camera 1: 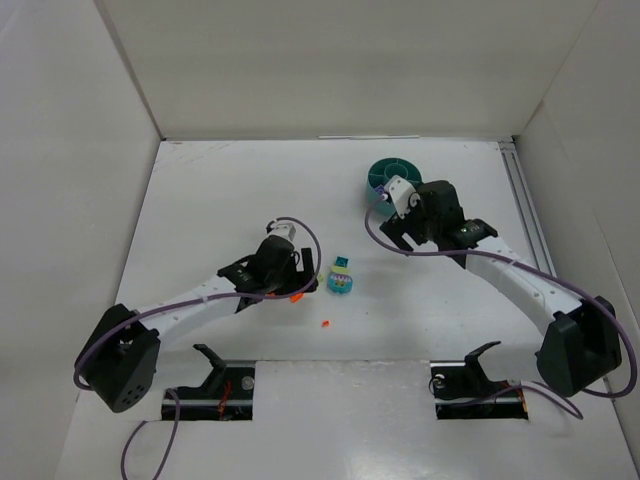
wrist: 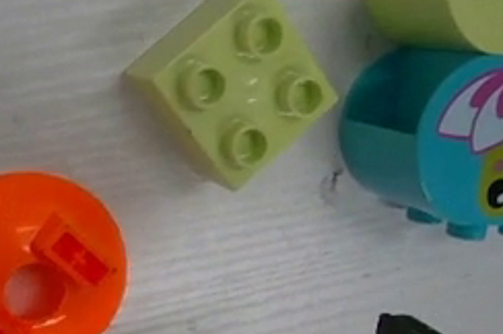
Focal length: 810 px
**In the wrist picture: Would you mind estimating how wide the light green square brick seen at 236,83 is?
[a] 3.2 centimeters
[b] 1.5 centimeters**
[a]

